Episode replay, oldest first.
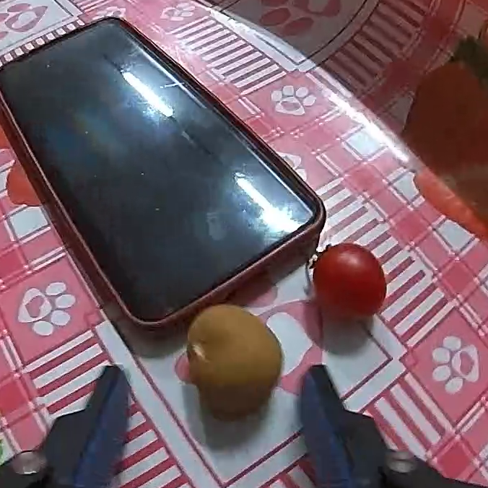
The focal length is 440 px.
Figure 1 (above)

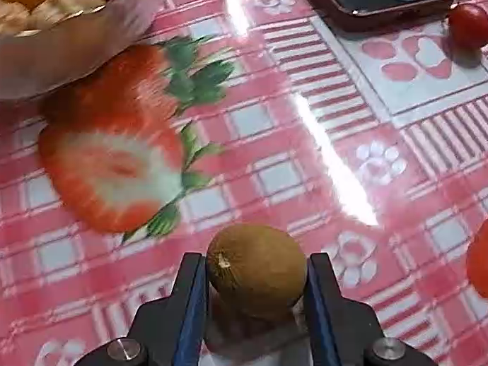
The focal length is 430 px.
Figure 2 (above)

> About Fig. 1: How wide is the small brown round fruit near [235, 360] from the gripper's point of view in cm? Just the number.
2.5
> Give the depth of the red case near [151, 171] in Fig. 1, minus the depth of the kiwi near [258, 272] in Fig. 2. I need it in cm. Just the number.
4.5
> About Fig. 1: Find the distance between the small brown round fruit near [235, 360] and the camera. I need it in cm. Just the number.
10.6
